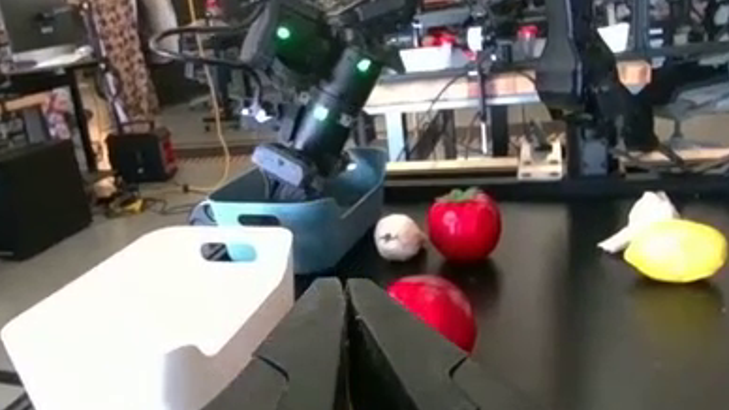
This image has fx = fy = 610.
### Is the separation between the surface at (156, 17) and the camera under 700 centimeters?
Yes.

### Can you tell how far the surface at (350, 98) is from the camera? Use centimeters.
58.3 centimeters.

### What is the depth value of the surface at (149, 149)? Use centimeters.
421.0 centimeters.

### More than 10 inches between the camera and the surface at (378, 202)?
Yes.

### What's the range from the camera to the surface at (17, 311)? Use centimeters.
252.8 centimeters.

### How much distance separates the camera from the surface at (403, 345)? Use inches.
3.1 inches.

